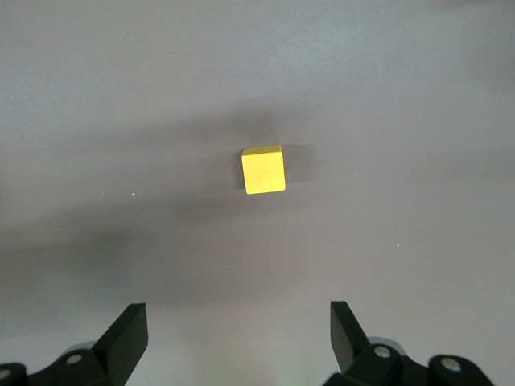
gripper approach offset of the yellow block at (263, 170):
22.8 cm
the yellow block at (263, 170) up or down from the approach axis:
Up
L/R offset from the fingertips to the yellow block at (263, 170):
Right by 1.8 cm
